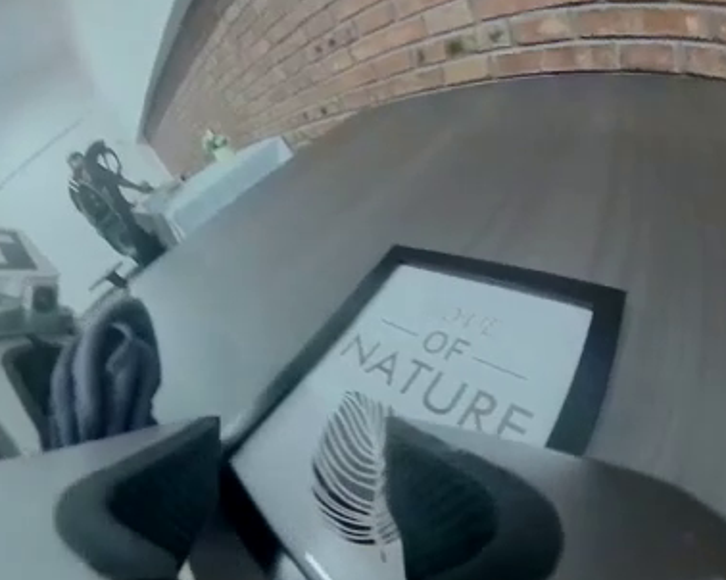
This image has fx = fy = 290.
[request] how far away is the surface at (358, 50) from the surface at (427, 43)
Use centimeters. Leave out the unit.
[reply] 20.9
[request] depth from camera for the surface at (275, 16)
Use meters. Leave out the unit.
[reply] 0.674
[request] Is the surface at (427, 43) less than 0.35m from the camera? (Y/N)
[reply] N.
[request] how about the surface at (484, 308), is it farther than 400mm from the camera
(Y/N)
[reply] N.
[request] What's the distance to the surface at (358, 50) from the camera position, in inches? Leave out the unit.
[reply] 25.8
